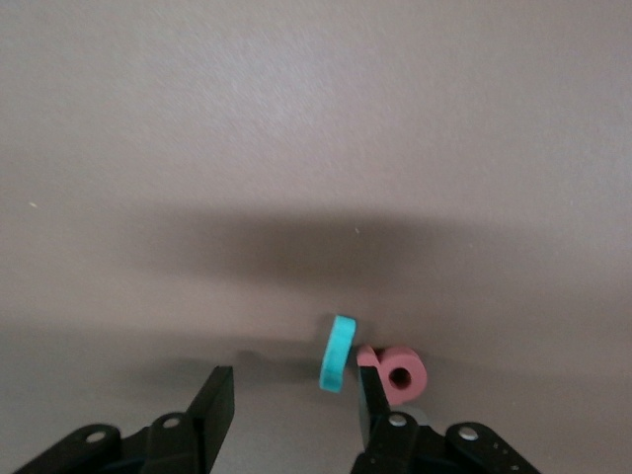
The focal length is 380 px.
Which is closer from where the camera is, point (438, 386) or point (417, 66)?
point (417, 66)

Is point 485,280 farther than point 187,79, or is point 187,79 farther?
point 485,280

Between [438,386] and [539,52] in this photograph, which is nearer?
[539,52]

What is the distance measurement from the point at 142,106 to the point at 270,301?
0.096 m

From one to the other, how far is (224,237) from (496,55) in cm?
13.3

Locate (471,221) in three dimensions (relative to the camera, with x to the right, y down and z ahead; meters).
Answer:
(0.066, -0.008, 0.165)

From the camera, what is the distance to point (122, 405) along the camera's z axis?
17.8 cm

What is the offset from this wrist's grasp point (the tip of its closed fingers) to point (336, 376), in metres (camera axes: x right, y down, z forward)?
(0.018, -0.003, 0.002)

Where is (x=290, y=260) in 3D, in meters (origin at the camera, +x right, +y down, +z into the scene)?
(-0.012, 0.008, 0.166)

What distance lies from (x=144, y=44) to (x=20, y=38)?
47 millimetres

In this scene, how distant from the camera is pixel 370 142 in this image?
15.7cm

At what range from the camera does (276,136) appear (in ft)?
0.510

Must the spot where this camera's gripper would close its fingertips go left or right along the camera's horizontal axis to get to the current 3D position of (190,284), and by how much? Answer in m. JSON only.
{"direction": "left", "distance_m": 0.046}

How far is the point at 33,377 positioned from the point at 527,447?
0.239 m

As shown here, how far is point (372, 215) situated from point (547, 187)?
0.076 metres

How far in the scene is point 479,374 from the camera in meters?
0.180

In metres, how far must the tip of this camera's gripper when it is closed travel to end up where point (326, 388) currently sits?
0.014

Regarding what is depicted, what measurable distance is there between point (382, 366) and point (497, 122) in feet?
0.374

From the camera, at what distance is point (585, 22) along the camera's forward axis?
15.0 cm

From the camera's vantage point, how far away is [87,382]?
0.573 ft

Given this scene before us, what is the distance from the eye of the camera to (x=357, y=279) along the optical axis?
0.553ft

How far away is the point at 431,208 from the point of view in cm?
16.3

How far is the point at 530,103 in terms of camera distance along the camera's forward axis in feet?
0.509

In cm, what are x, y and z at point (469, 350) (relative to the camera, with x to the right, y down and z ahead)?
(7.0, 5.1, 17.7)

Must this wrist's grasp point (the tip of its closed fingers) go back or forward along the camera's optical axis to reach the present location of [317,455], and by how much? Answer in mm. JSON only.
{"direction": "forward", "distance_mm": 22}
